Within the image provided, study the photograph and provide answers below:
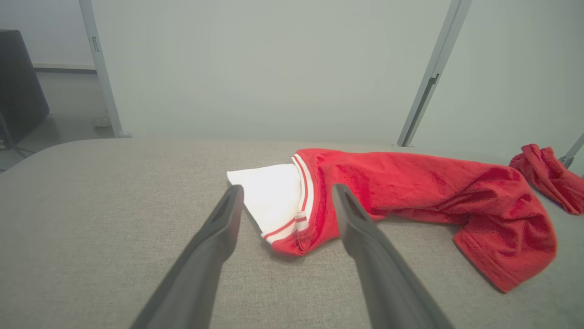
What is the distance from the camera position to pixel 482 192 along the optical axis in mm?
242

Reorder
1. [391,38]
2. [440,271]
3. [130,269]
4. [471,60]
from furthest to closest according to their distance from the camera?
[471,60]
[391,38]
[440,271]
[130,269]

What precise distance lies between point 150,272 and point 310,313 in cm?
14.2

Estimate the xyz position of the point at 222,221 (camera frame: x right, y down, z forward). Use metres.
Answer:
(-0.025, 0.017, 0.082)

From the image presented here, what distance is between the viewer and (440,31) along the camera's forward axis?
660 millimetres

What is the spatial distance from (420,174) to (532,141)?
1184 millimetres

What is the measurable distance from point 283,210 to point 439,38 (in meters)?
0.775

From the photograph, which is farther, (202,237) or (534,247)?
(534,247)

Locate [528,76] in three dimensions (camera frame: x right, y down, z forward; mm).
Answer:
(881, -366, 782)

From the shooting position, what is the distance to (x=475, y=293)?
0.698 feet

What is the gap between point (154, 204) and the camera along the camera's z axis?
0.259 m

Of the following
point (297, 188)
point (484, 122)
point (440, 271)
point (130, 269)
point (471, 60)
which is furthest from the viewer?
point (484, 122)

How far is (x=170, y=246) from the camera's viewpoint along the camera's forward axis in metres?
0.216

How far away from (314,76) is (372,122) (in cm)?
27.1

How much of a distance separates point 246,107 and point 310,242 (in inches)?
23.22

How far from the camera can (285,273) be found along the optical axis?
207 millimetres

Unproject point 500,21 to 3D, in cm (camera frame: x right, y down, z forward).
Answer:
(65.9, -48.5, 66.1)

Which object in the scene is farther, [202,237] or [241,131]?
[241,131]

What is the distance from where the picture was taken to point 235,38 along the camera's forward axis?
0.597 metres

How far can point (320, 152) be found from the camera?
334 mm

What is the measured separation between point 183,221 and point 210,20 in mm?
562

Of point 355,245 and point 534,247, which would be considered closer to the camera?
point 355,245

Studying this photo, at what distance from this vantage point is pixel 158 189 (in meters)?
0.281
